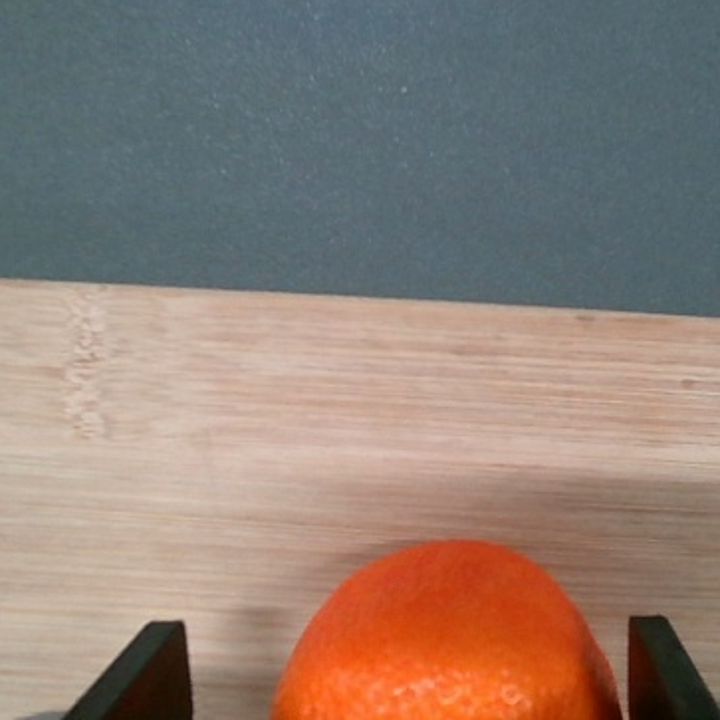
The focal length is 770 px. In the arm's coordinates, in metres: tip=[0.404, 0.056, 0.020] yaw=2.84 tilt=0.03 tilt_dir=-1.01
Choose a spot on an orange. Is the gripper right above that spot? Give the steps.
Orange: pixel (447, 713)
Where the gripper would land: (411, 670)
Gap right in the picture ≈ 0.010 m
Gap up in the picture ≈ 0.012 m, after correcting for the viewing angle (in raw pixels, the point is below the landing spot)
Picture right, in the arm's axes = (cos(yaw), sin(yaw)) = (cos(2.84), sin(2.84)) = (-0.955, 0.297)
Picture up, in the arm's axes = (-sin(yaw), cos(yaw)) = (-0.297, -0.955)
Move = gap right * picture right + gap up * picture up = 0.010 * (-0.955, 0.297) + 0.012 * (-0.297, -0.955) = (-0.013, -0.008) m
New position = tip + move = (0.404, 0.056) + (-0.013, -0.008) = (0.391, 0.048) m
Length of the move = sqrt((-0.013)^2 + (-0.008)^2) = 0.015 m
Lined up (within 0.02 m)? 0.015 < 0.02, so yes
